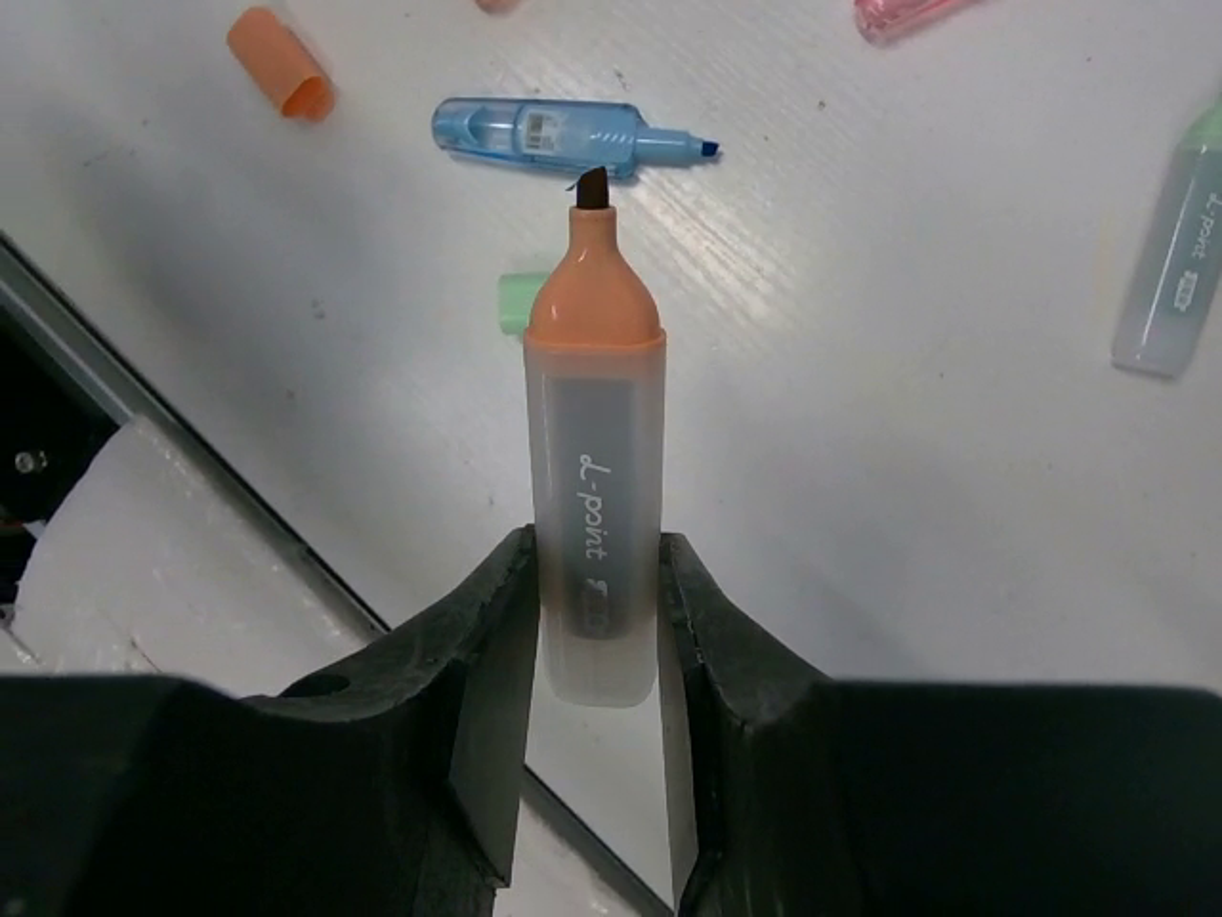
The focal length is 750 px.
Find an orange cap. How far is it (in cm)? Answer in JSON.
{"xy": [273, 56], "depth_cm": 29.9}
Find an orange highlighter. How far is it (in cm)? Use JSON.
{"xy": [596, 339], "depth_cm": 11.9}
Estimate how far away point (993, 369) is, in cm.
27.5
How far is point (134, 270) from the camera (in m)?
0.34
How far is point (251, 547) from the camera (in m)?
0.34
